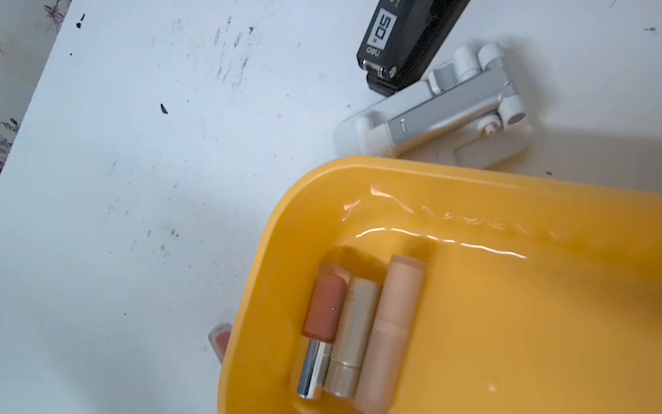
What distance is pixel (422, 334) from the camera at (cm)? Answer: ~24.2 centimeters
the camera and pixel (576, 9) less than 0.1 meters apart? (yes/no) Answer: no
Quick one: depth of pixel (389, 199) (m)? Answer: ~0.241 meters
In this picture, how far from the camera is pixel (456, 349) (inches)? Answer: ~9.1 inches
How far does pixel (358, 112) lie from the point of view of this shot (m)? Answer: ~0.309 meters
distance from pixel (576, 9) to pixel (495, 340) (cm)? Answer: ~18.0 centimeters
